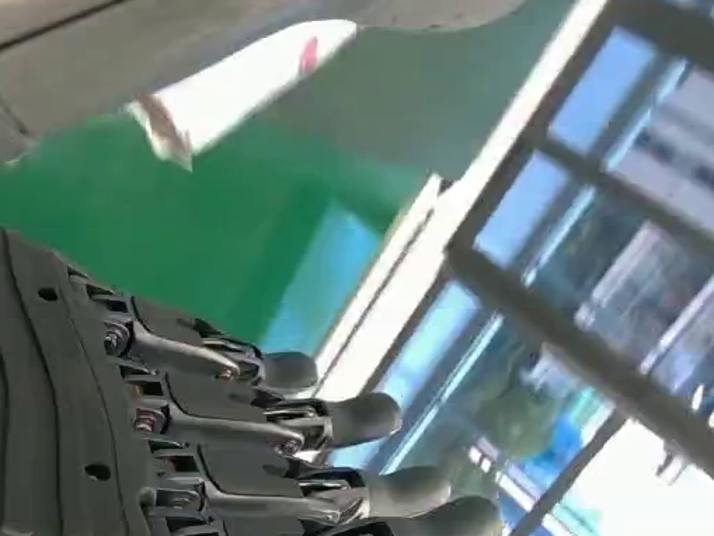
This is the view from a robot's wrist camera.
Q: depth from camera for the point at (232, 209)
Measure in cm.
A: 53.2
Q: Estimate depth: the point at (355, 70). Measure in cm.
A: 46.8
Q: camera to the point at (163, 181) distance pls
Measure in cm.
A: 45.0
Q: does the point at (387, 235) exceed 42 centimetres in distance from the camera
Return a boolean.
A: true
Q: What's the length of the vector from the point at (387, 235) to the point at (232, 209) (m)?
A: 0.317
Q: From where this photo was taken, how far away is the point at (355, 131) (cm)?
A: 51.9
